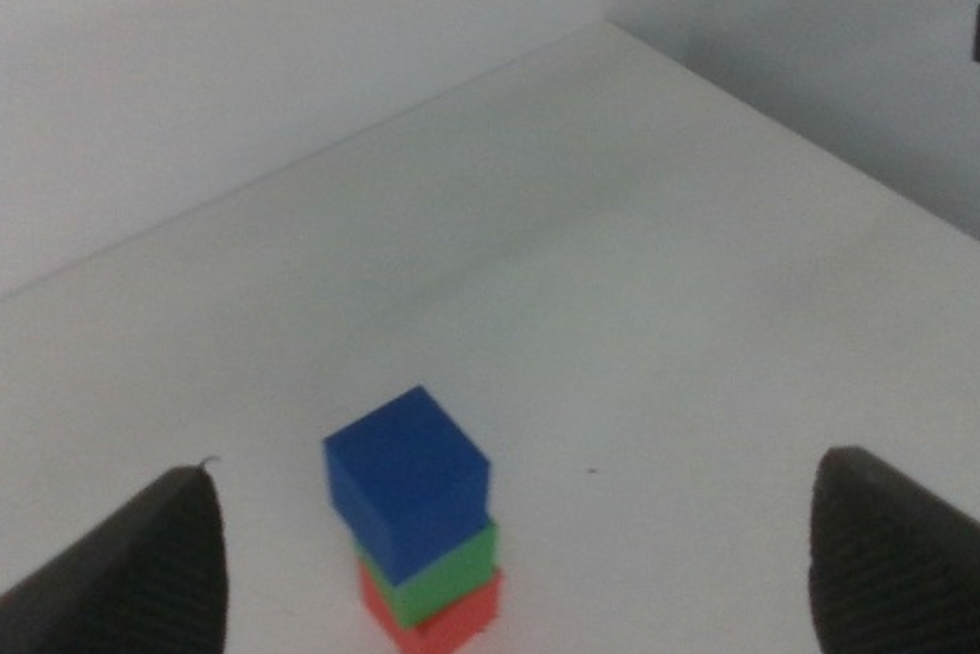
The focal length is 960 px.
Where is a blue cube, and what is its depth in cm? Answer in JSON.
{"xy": [407, 465], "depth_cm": 39.8}
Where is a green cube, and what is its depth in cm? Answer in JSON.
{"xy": [459, 571], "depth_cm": 44.9}
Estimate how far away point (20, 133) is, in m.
0.596
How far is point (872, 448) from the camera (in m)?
0.592
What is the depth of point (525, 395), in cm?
61.1
